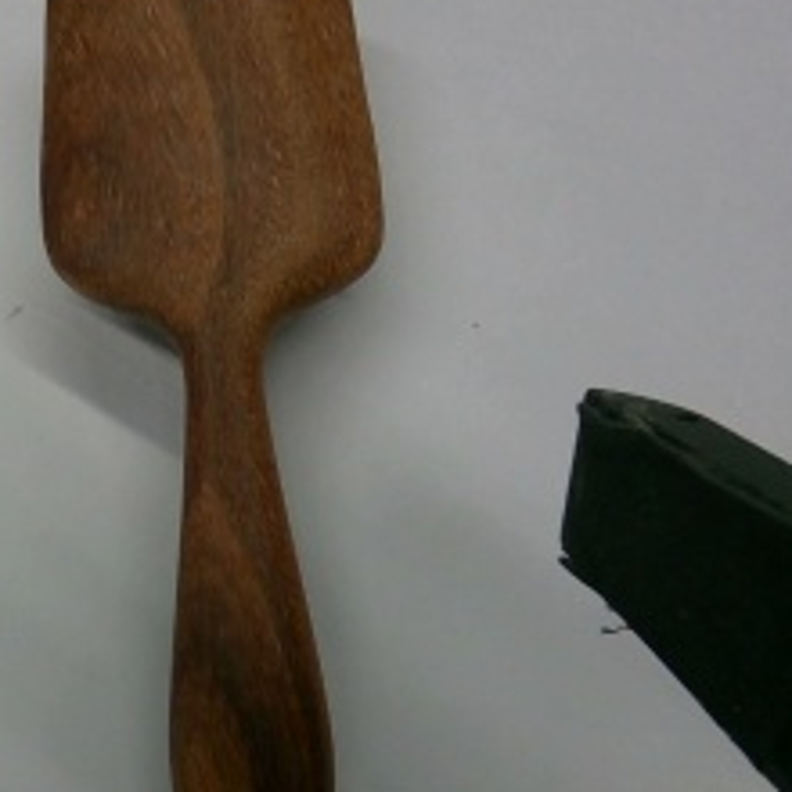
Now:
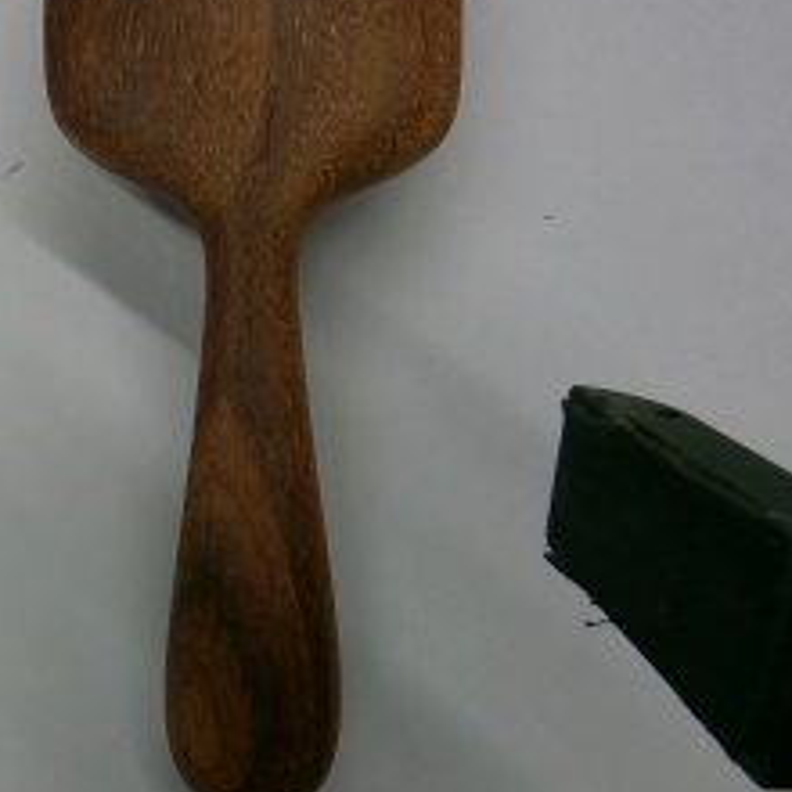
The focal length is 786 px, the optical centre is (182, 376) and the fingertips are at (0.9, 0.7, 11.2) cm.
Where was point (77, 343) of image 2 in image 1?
[74, 455]
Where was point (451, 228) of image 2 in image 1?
[393, 338]
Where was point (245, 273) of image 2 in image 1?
[217, 376]
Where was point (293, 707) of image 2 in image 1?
[288, 757]
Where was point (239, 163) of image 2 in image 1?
[206, 288]
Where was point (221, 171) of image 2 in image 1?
[191, 294]
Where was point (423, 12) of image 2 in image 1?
[345, 165]
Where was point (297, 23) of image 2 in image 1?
[245, 177]
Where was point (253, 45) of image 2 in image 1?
[211, 195]
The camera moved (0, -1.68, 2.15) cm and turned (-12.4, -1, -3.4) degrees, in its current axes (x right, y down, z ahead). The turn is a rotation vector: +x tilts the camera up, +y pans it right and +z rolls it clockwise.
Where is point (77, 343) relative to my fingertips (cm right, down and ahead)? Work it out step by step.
In image 1: (74, 455)
Lens distortion: small
Without the rotation = (74, 455) rotated by (12.4, 1, 3.4) degrees = (88, 278)
Shift in y = 278 - 343 = -65 px
Pixels from centre = 278 - 376 = -98 px
Depth = (focal length * move down - pixels from centre * move ahead) / shift = (786 * (-1.68) - (-98) * 2.15) / (-65) = (-1320.48 - (-210.7)) / (-65) = -1109.78 / (-65) = 17.1 cm
Right of the camera = (x - centre x) * depth / focal length = (77 - 182) * 17.1 / 786 = -2.3 cm
Down from the camera = (y - centre y) * depth / focal length = (343 - 376) * 17.1 / 786 = -0.7 cm
From the fingertips = (right, down, depth) - fingertips = (-2.3, -0.7, 17.1) - (0.9, 0.7, 11.2) = (-3.2, -1.4, 5.9) cm
Between the fingers? no
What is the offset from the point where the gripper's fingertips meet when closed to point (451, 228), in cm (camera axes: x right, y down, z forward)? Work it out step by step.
In image 1: (393, 338)
Lens distortion: small
Without the rotation = (393, 338) rotated by (12.4, 1, 3.4) degrees = (422, 176)
Shift in y = 176 - 228 = -52 px
Pixels from centre = 176 - 376 = -200 px
Depth = (focal length * move down - pixels from centre * move ahead) / shift = (786 * (-1.68) - (-200) * 2.15) / (-52) = (-1320.48 - (-430)) / (-52) = -890.48 / (-52) = 17.1 cm
Right of the camera = (x - centre x) * depth / focal length = (451 - 182) * 17.1 / 786 = 5.9 cm
Down from the camera = (y - centre y) * depth / focal length = (228 - 376) * 17.1 / 786 = -3.2 cm
From the fingertips = (right, down, depth) - fingertips = (5.9, -3.2, 17.1) - (0.9, 0.7, 11.2) = (5.0, -3.9, 5.9) cm
Between the fingers? no
